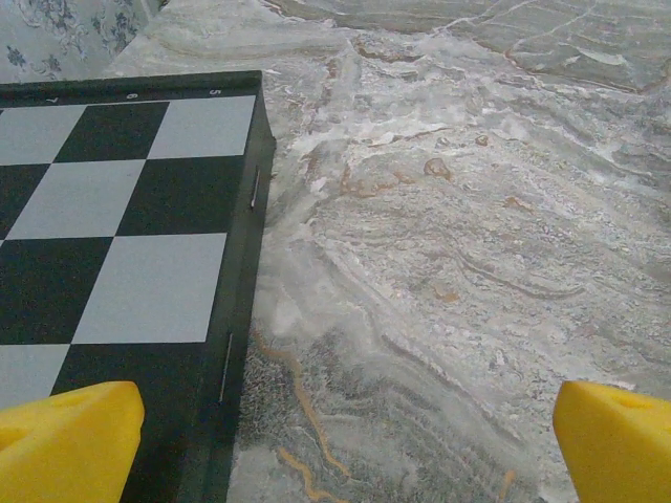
The distance between the lens and the grey marbled table at 472,232 is 0.19 metres.
The distance between the camera and point 483,140 comes out to 0.22 metres.
In camera coordinates, point 607,294 has a depth of 0.16 metres.
The actual distance between point 607,294 and the grey marbled table at 472,232 is close to 0.06 metres.
Looking through the camera, point 619,411 is about 0.07 metres away.
The actual distance between point 483,140 and point 358,282 is close to 0.11 metres.
Relative to the camera, point 370,49 sits at a depth of 0.29 metres.
Measured from the camera, the farther of point 563,153 and point 199,363 is point 563,153.
